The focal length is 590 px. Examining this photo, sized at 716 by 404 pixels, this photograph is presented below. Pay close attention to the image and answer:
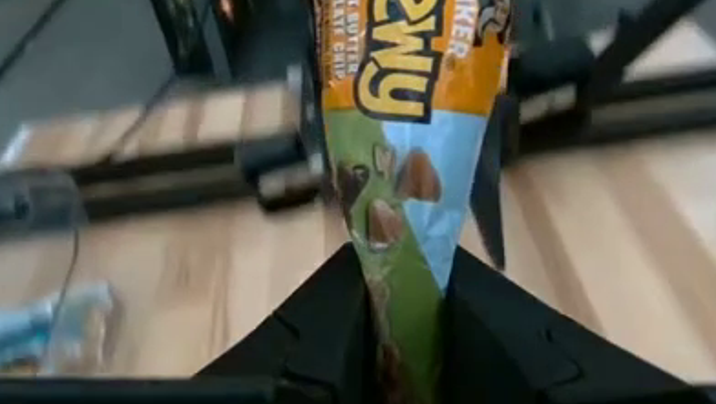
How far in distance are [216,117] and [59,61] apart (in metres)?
2.45

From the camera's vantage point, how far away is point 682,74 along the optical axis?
52.1cm

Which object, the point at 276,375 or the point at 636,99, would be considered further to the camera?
the point at 636,99

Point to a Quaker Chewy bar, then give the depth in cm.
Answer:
(411, 33), 8.7 cm

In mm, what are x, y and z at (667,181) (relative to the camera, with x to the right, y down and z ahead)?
(238, -16, 458)

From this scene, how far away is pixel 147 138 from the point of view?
2.000 ft

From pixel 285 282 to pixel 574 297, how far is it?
0.20 metres

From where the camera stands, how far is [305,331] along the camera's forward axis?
7.1 centimetres

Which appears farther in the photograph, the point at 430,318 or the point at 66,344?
the point at 66,344

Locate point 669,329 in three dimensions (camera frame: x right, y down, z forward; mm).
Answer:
(190, 78, 368)

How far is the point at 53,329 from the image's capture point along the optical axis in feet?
1.32

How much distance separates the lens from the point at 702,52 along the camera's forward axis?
1.886 ft

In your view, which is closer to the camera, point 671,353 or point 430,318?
point 430,318

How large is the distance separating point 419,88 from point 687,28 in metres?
0.64

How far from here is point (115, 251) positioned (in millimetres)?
493

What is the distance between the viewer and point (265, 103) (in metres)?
0.62

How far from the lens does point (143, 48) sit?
2620mm
